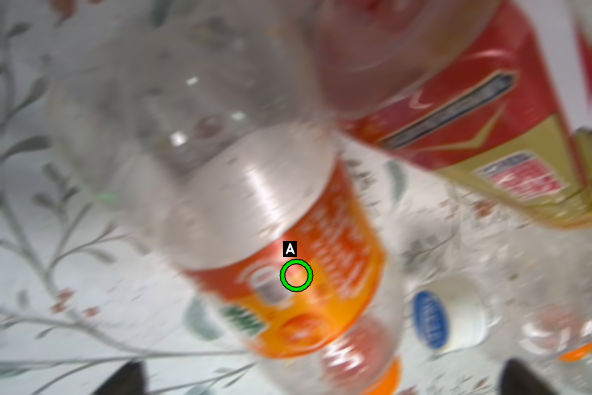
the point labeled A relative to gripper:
0.005 metres to the left / 0.020 metres up / 0.015 metres forward
